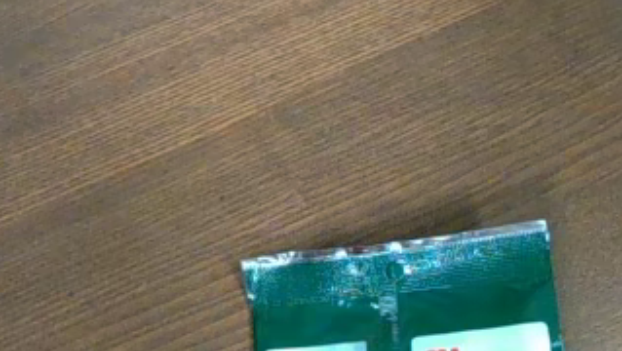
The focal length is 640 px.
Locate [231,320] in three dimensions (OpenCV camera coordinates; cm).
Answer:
(-3.8, 7.0, 30.9)

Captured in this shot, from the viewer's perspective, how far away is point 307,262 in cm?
29.6

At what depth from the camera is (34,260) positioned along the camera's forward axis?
0.325 meters

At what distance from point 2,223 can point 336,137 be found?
17.1cm

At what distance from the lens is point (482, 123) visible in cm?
31.4

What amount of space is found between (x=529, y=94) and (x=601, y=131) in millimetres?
41

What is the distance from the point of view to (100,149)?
33.3 cm

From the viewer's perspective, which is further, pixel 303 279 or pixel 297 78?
pixel 297 78

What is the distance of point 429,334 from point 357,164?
0.301 feet

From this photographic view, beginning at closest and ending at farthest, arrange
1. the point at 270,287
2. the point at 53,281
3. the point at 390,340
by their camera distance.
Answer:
the point at 390,340, the point at 270,287, the point at 53,281

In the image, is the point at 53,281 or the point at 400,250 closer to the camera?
the point at 400,250

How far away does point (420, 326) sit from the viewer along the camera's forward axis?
27.6 centimetres

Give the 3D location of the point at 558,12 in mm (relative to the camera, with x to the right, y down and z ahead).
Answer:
(129, -85, 321)

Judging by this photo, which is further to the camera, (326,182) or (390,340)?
(326,182)

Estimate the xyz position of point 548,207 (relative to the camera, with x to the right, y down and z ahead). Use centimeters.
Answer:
(11.8, 1.6, 30.2)

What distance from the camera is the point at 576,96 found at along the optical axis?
311 mm

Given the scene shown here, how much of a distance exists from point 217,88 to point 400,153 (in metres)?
0.099

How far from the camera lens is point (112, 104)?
1.106ft

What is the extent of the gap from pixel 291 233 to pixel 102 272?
95 mm

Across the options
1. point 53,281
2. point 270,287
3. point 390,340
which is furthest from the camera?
point 53,281

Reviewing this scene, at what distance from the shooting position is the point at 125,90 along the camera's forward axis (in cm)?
33.8

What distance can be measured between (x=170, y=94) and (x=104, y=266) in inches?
3.61

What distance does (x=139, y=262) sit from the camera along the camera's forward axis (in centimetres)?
31.9
